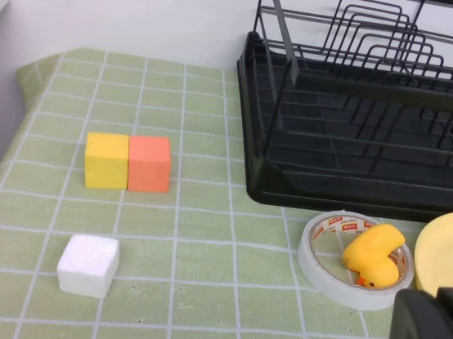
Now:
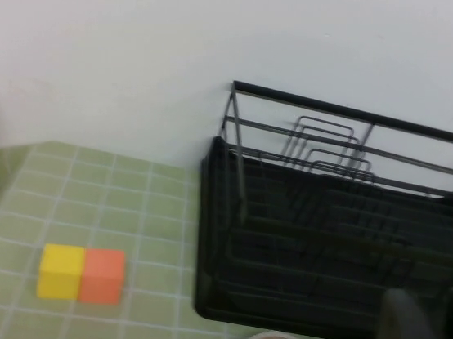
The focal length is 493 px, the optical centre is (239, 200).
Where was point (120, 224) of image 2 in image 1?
[161, 121]
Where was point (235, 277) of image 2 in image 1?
[289, 160]
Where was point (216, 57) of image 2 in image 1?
out of view
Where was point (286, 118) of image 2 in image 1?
[325, 4]
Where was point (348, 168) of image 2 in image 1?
[396, 57]
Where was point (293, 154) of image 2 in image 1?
[335, 46]
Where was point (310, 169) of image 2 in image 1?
[353, 62]
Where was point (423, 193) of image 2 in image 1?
out of view
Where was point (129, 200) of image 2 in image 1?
[167, 99]
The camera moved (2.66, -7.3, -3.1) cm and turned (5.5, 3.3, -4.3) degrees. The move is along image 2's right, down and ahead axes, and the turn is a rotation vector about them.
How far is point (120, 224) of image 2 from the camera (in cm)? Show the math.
In image 1: (161, 121)
Lens distortion: small
With the camera's turn undone = (161, 121) rotated by (-5.5, -3.3, 4.3) degrees = (137, 162)
Disparity in y = 162 - 224 = -62 px
Pixels from centre = 162 - 200 = -38 px
Depth = (focal length · move down - pixels from centre · move ahead) / disparity = (493 · (-7.3) - (-38) · (-3.1)) / (-62) = (-3598.9 - 117.8) / (-62) = -3716.7 / (-62) = 59.9 cm
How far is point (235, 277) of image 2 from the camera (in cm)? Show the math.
In image 1: (289, 160)
Lens distortion: small
With the camera's turn undone = (289, 160) rotated by (-5.5, -3.3, 4.3) degrees = (261, 210)
Disparity in y = 210 - 277 = -67 px
Pixels from centre = 210 - 200 = 10 px
Depth = (focal length · move down - pixels from centre · move ahead) / disparity = (493 · (-7.3) - 10 · (-3.1)) / (-67) = (-3598.9 - (-31)) / (-67) = -3567.9 / (-67) = 53.3 cm
